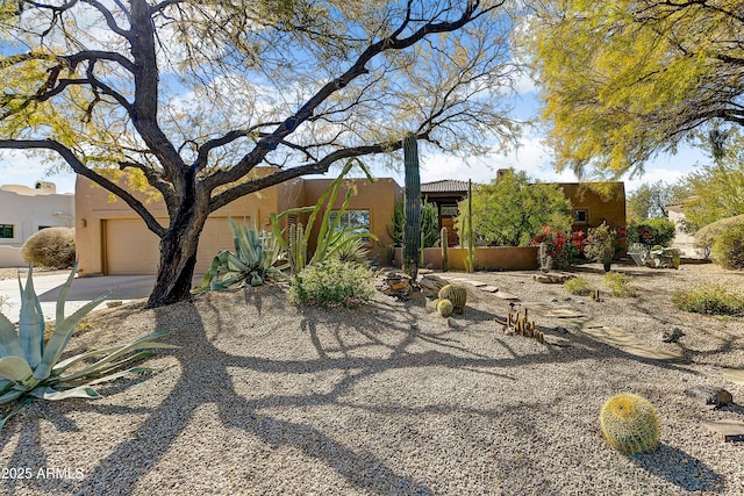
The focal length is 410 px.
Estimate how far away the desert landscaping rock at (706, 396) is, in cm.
280.1
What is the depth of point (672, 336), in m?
4.39
